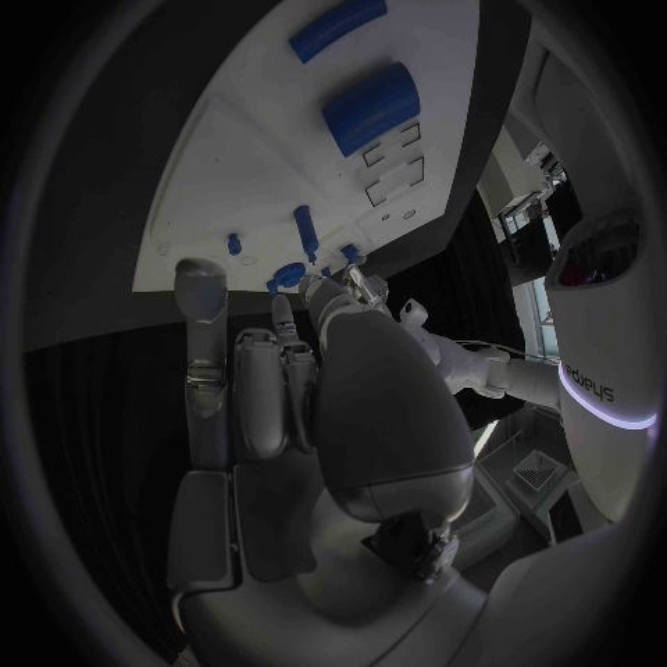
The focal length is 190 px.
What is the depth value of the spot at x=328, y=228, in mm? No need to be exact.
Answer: It's 253 millimetres away.
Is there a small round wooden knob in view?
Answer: No
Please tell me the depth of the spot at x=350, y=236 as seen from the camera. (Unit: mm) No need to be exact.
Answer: Roughly 287 millimetres.
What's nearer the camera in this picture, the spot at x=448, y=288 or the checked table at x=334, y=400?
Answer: I don't see the checked table anywhere in the frame.
